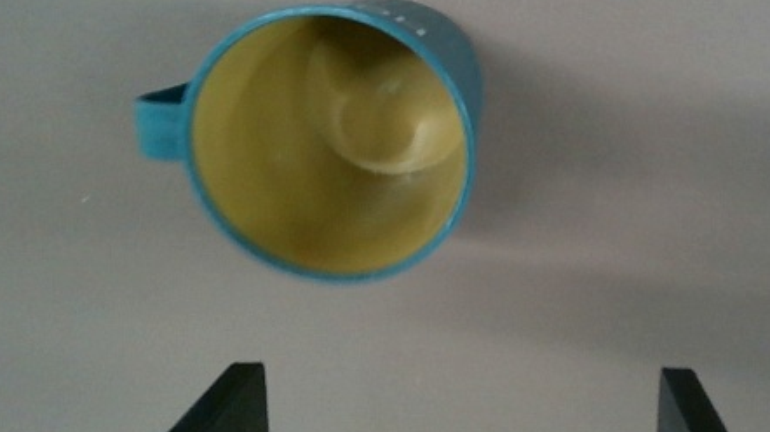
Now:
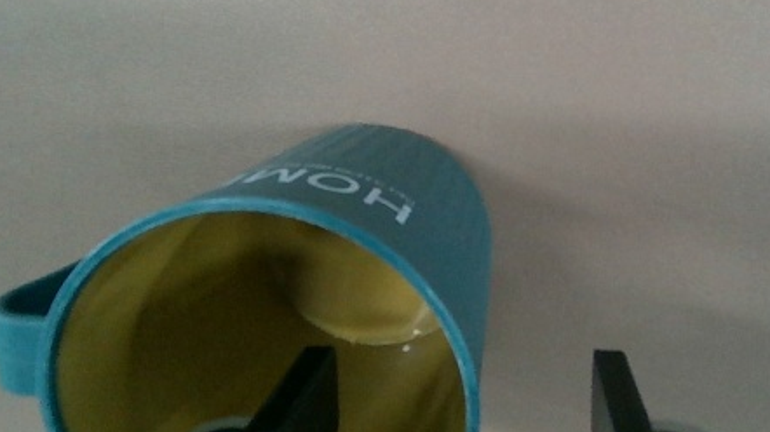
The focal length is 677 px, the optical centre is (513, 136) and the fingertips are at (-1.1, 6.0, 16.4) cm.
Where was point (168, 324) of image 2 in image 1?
[247, 128]
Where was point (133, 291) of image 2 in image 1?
[236, 87]
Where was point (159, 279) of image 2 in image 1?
[252, 80]
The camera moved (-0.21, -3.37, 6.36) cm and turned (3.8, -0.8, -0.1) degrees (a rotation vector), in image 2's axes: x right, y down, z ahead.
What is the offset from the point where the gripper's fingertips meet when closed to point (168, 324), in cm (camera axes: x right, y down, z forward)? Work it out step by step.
Match in image 1: (247, 128)
Lens distortion: small
Without the rotation = (247, 128) rotated by (-3.8, 0.8, 0.1) degrees = (257, 172)
Disparity in y = 172 - 324 = -152 px
Pixels from centre = 172 - 136 = 36 px
Depth = (focal length * move down - pixels from centre * move ahead) / disparity = (677 * (-3.37) - 36 * 6.36) / (-152) = (-2281.49 - 228.96) / (-152) = -2510.45 / (-152) = 16.5 cm
Right of the camera = (x - centre x) * depth / focal length = (168 - 513) * 16.5 / 677 = -8.4 cm
Down from the camera = (y - centre y) * depth / focal length = (324 - 136) * 16.5 / 677 = 4.6 cm
Offset = (right, down, depth) - fingertips = (-8.4, 4.6, 16.5) - (-1.1, 6.0, 16.4) = (-7.3, -1.4, 0.1) cm
Would closing now pinch that exact spot? no
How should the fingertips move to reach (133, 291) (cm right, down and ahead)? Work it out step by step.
Match in image 1: (236, 87)
Lens distortion: small
Without the rotation = (236, 87) rotated by (-3.8, 0.8, 0.1) degrees = (248, 132)
Disparity in y = 132 - 291 = -159 px
Pixels from centre = 132 - 136 = -4 px
Depth = (focal length * move down - pixels from centre * move ahead) / disparity = (677 * (-3.37) - (-4) * 6.36) / (-159) = (-2281.49 - (-25.44)) / (-159) = -2256.05 / (-159) = 14.2 cm
Right of the camera = (x - centre x) * depth / focal length = (133 - 513) * 14.2 / 677 = -8.0 cm
Down from the camera = (y - centre y) * depth / focal length = (291 - 136) * 14.2 / 677 = 3.3 cm
Offset = (right, down, depth) - fingertips = (-8.0, 3.3, 14.2) - (-1.1, 6.0, 16.4) = (-6.9, -2.7, -2.2) cm
Would closing now pinch that exact spot? no
